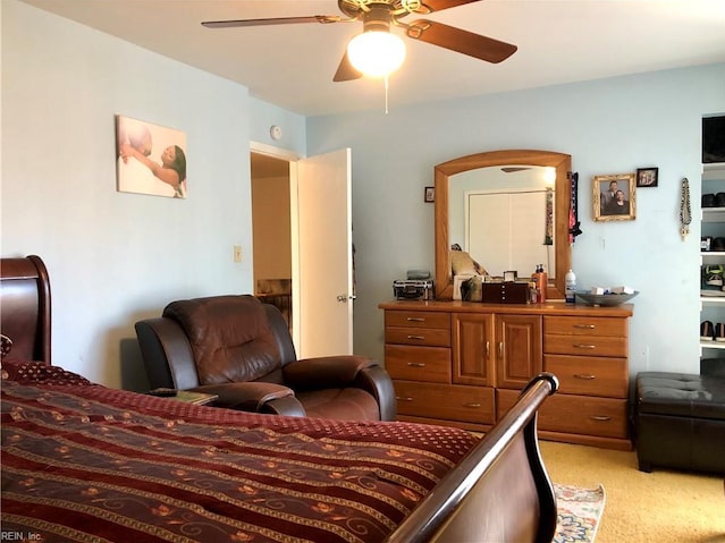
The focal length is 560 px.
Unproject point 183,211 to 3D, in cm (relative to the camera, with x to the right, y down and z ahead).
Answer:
(-106, -36, 333)

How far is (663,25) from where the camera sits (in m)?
2.84

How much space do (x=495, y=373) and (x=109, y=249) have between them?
8.05 feet

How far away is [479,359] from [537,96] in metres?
1.90

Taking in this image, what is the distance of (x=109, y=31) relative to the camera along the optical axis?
282 centimetres

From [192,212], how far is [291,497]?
103 inches

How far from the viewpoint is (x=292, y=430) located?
1544 mm

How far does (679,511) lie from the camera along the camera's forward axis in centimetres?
261

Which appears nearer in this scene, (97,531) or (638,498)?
(97,531)

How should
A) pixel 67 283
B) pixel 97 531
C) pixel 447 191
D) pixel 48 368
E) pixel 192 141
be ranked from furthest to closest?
1. pixel 447 191
2. pixel 192 141
3. pixel 67 283
4. pixel 48 368
5. pixel 97 531

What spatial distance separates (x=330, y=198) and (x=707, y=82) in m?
2.61

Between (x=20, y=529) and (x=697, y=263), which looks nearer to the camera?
(x=20, y=529)

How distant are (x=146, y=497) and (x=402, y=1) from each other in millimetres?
1689

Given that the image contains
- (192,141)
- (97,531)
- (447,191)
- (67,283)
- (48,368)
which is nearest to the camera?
(97,531)

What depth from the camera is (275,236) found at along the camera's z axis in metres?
7.30

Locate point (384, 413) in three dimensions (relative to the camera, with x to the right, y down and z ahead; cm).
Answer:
(11, 74, 295)

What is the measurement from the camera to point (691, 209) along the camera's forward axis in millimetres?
3613

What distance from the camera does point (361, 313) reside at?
465cm

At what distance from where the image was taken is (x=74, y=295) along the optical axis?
2701 mm

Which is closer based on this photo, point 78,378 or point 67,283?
point 78,378

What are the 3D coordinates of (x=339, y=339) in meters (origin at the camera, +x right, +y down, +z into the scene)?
(-0.17, 0.51, 4.22)

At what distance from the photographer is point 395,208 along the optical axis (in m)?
4.50

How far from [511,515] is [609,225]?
9.66ft
